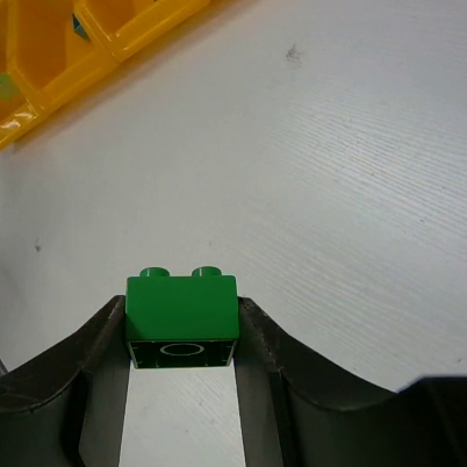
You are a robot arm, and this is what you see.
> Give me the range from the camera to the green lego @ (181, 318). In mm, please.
Around 125 millimetres.
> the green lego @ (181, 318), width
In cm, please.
It measures about 3.0 centimetres.
